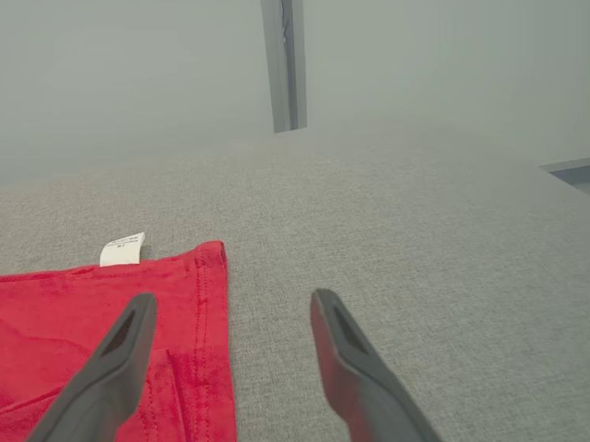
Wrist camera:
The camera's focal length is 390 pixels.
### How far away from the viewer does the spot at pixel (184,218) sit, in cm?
29.0 centimetres

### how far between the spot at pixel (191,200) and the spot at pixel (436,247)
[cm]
18.6 centimetres

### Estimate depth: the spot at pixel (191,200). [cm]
31.6 centimetres

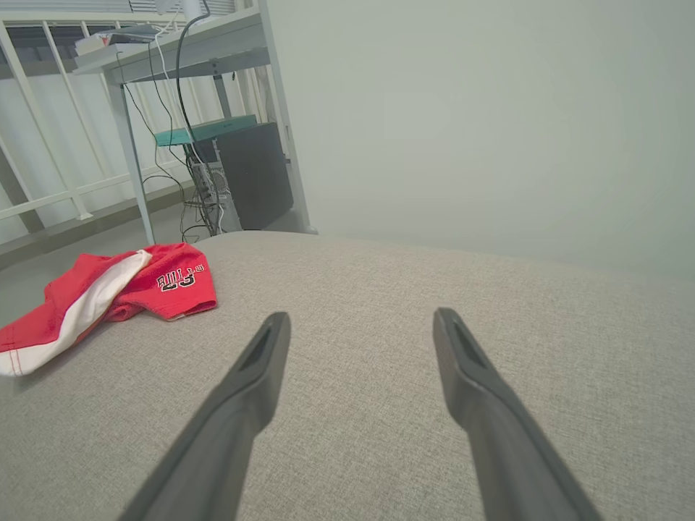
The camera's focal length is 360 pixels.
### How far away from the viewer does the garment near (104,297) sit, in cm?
39.4 centimetres

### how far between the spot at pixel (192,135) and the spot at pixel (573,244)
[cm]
143.3 centimetres

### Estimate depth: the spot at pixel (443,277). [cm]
39.3 centimetres

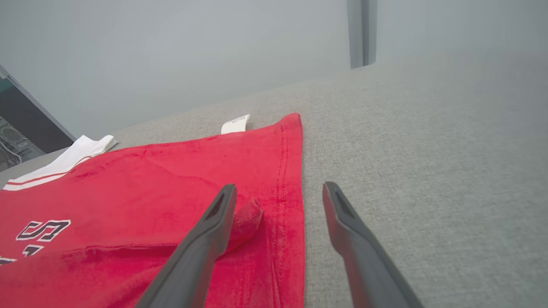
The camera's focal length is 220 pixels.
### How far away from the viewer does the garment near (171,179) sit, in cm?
19.8 centimetres

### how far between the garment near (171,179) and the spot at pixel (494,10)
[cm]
75.7 centimetres

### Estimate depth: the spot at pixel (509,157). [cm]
13.2 centimetres

